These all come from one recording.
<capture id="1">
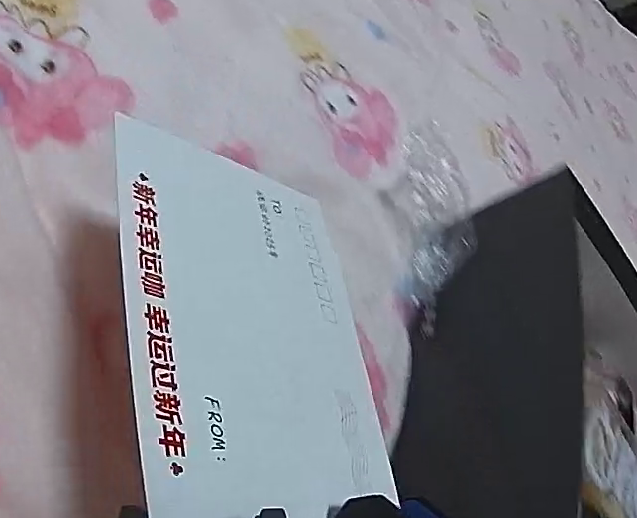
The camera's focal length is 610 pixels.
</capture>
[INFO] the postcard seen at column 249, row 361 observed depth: 15 cm
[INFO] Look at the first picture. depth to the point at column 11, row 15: 23 cm
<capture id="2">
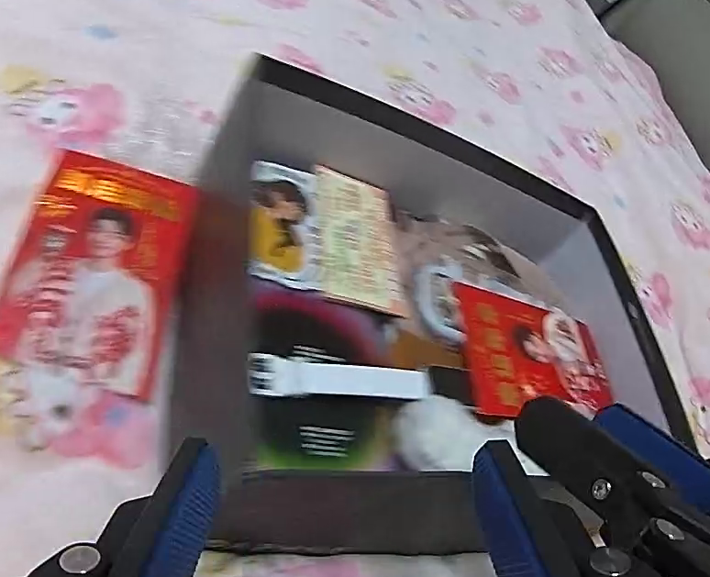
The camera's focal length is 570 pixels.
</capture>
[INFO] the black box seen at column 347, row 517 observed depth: 21 cm
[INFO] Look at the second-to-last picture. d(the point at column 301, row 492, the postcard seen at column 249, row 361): 4 cm
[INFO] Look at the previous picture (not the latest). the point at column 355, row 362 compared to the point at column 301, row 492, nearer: The point at column 301, row 492
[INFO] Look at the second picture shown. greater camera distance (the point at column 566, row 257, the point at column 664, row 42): The point at column 664, row 42
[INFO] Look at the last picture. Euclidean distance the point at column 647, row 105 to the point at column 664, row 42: 46 cm
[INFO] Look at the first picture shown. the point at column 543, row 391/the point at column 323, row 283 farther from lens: The point at column 543, row 391
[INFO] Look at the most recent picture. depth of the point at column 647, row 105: 85 cm
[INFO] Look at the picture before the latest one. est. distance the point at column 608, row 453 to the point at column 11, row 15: 44 cm
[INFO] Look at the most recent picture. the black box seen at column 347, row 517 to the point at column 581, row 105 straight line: 76 cm
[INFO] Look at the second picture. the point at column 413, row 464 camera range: 26 cm
